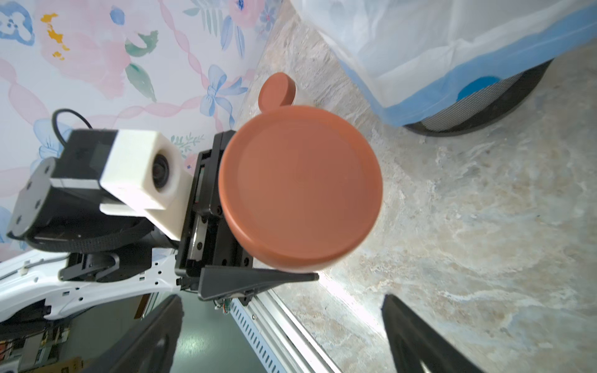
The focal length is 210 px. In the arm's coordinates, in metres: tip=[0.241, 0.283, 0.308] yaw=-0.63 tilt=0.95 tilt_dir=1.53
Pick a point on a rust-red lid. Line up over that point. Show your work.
Rust-red lid: at (301, 172)
Where the gripper would land: (405, 268)
Gap right in the image ~ 0.014 m (measured in the arm's xy plane; from this camera angle, the point appears left of the landing spot)
Gap up in the image ~ 0.054 m
Image right, in the arm's axes = (cos(yaw), sin(yaw)) = (cos(-0.63), sin(-0.63)) = (0.808, -0.589)
Image up, in the arm's axes = (-sin(yaw), cos(yaw)) = (0.589, 0.808)
Move = gap right * image right + gap up * image up = 0.014 * (0.808, -0.589) + 0.054 * (0.589, 0.808) = (0.043, 0.035) m
Target = tip + move = (0.241, 0.283) + (0.043, 0.035) = (0.284, 0.318) m
Length of the move = sqrt(0.043**2 + 0.035**2) = 0.055 m
Already lined up (within 0.02 m)? 0.055 >= 0.02, so no
